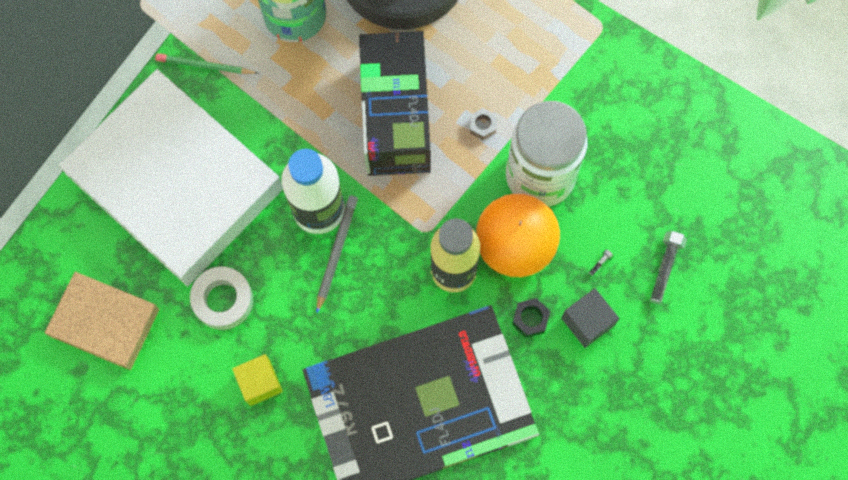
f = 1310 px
1. Depth to the point at [191, 142], please.
~1.26 metres.
2. Give the depth of the bolt located at [667, 264] relative to the camera.
~1.25 metres.
3. What's the spatial distance between the bottle located at [454, 255] and the jar located at [546, 152]?
~0.12 metres.
4. Pick the farther one: the point at [543, 8] or the bottle located at [454, 255].
The point at [543, 8].
5. Distance from the point at [573, 131] to the bolt located at [667, 264]?
~0.18 metres.
6. How much distance separates the camera from the jar located at [546, 152]?
~1.17 metres.
